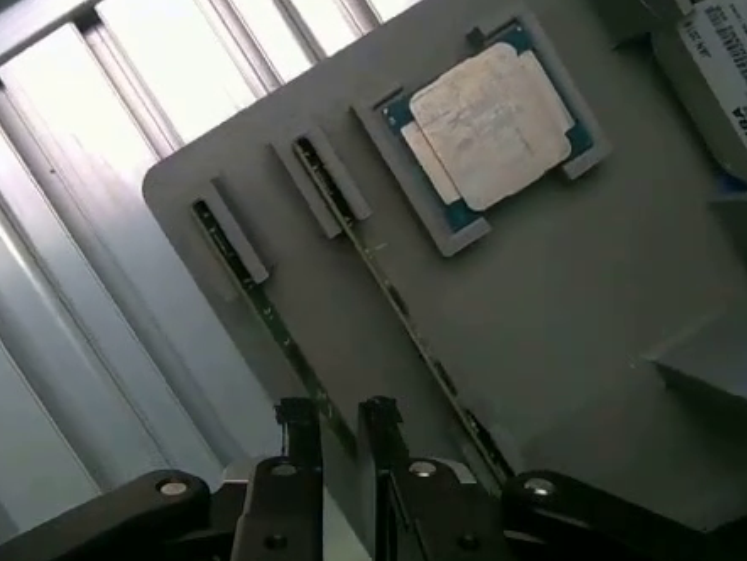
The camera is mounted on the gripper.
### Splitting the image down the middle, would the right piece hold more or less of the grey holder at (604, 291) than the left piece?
more

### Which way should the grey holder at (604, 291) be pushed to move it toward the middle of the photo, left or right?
left

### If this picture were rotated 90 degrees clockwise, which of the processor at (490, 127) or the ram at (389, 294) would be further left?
the ram

